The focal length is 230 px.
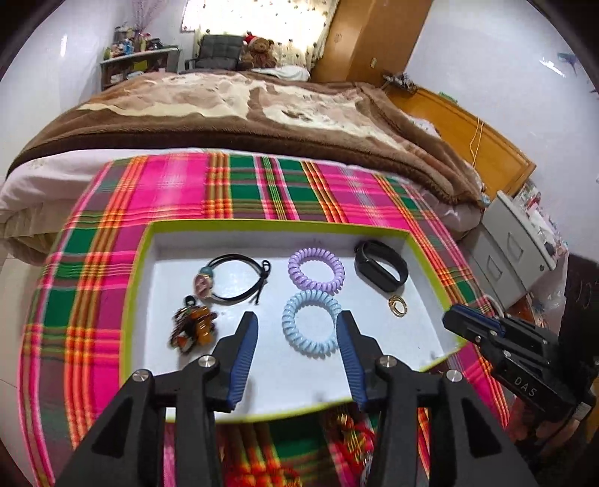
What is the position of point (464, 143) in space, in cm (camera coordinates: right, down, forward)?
(104.7, -71.3, 101.7)

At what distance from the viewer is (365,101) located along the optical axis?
4.118 feet

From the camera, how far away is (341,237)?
235 millimetres

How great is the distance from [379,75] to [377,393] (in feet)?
7.336

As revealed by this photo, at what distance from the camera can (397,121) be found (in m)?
1.045

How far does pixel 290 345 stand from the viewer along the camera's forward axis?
0.166m

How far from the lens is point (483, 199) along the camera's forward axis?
0.734 meters

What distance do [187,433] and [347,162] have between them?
548mm

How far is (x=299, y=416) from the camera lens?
13.5 cm

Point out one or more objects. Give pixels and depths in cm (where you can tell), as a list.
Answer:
- brown-orange hair clip [193,328]: 13.6 cm
- brown blanket [243,105]: 69.2 cm
- purple coil tie [316,270]
- black wristband [382,264]
- light blue coil tie [311,324]
- grey cabinet [513,247]

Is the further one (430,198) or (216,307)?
(430,198)

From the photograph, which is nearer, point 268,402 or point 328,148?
point 268,402

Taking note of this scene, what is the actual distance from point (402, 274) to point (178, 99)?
897mm

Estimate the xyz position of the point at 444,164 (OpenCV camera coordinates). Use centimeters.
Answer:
(62.6, -39.3, 76.2)

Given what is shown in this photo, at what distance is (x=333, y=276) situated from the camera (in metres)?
0.220

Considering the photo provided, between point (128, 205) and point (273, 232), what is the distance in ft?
0.581

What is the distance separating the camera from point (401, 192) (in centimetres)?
38.8

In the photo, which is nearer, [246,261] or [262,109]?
[246,261]
